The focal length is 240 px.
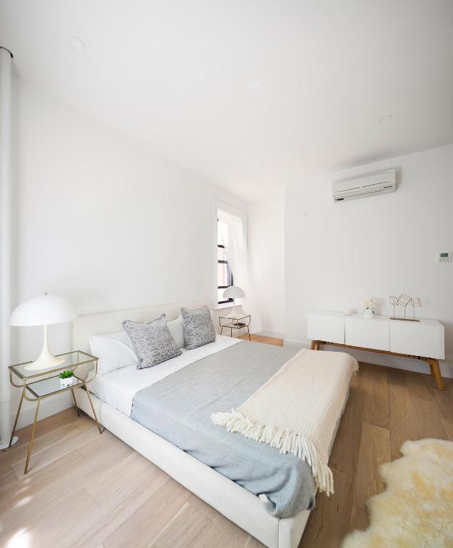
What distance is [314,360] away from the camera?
229cm

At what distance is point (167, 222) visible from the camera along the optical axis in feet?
10.7

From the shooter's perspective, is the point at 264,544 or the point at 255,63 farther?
the point at 255,63

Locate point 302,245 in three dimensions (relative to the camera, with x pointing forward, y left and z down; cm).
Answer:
(400, -128, -49)

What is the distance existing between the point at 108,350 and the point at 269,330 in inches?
134

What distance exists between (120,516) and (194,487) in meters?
0.40

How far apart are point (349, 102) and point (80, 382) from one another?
11.2 feet

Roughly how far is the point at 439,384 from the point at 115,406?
131 inches

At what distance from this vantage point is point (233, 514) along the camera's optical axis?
1.17 metres

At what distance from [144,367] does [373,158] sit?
152 inches

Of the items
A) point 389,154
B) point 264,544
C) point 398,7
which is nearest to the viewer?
point 264,544

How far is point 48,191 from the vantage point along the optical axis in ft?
7.00

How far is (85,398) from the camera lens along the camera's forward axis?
2.09 metres

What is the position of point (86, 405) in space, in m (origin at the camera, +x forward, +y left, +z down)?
(2.09, 1.23, 1.16)

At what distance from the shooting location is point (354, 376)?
9.16 ft

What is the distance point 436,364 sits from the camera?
2.68 m

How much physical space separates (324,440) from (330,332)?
224 centimetres

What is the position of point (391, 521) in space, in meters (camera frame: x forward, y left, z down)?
(1.21, -0.84, 1.26)

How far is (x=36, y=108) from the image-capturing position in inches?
81.3

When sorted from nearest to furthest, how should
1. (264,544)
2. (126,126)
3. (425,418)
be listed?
(264,544) < (425,418) < (126,126)

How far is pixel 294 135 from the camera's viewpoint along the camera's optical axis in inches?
107

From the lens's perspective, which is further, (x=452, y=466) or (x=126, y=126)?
(x=126, y=126)

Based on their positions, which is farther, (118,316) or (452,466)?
(118,316)
